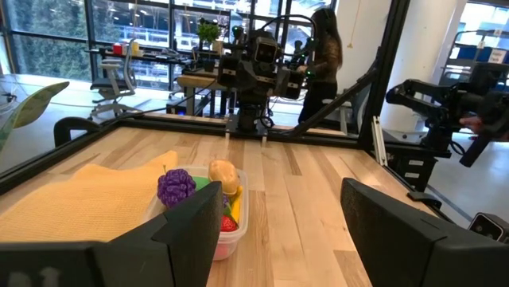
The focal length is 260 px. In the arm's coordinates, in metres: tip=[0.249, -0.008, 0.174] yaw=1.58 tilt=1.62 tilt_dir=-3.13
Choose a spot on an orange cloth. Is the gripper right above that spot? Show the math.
Orange cloth: pixel (89, 207)
Going straight down, the gripper lands: below the image
Error right in the image ≈ -0.215 m
Error up in the image ≈ 0.201 m
Image right, in the arm's axes = (cos(yaw), sin(yaw)) = (cos(1.58), sin(1.58)) = (-0.009, 1.000)
Image up, in the arm's axes = (-sin(yaw), cos(yaw)) = (-1.000, -0.009)
Move = error right × image right + error up × image up = -0.215 × (-0.009, 1.000) + 0.201 × (-1.000, -0.009) = (-0.199, -0.217) m
Target = tip + move = (0.249, -0.008) + (-0.199, -0.217) = (0.050, -0.225) m
Length of the move = √((-0.199)² + (-0.217)²) = 0.294 m
Lined up (within 0.02 m)? 0.294 ≥ 0.02, so no
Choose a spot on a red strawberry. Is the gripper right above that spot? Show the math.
Red strawberry: pixel (228, 226)
Going straight down, the gripper lands: below the image
Error right in the image ≈ -0.028 m
Error up in the image ≈ 0.161 m
Image right, in the arm's axes = (cos(yaw), sin(yaw)) = (cos(1.58), sin(1.58)) = (-0.009, 1.000)
Image up, in the arm's axes = (-sin(yaw), cos(yaw)) = (-1.000, -0.009)
Move = error right × image right + error up × image up = -0.028 × (-0.009, 1.000) + 0.161 × (-1.000, -0.009) = (-0.161, -0.029) m
Target = tip + move = (0.249, -0.008) + (-0.161, -0.029) = (0.088, -0.037) m
Length of the move = √((-0.161)² + (-0.029)²) = 0.164 m
Lined up (within 0.02 m)? 0.164 ≥ 0.02, so no
